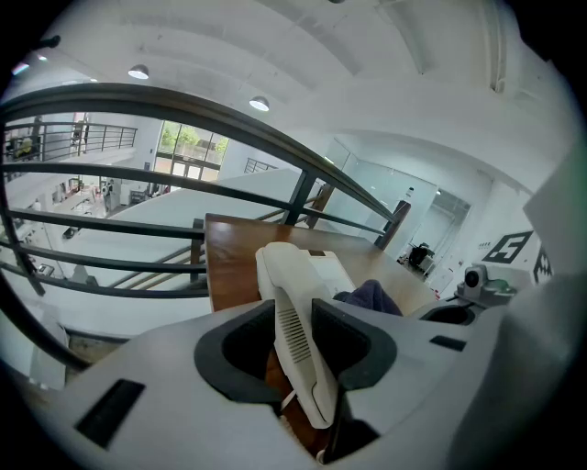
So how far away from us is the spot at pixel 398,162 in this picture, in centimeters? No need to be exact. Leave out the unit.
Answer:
326
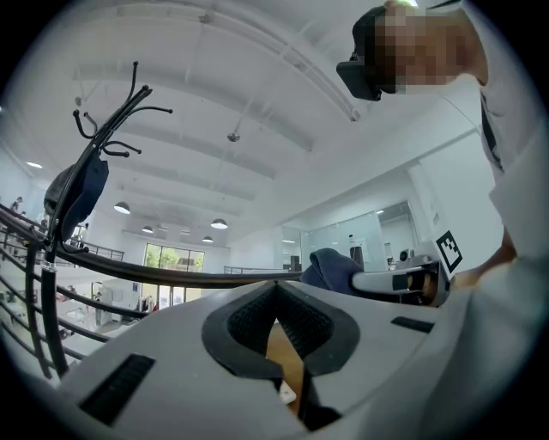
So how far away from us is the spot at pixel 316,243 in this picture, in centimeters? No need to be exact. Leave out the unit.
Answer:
521
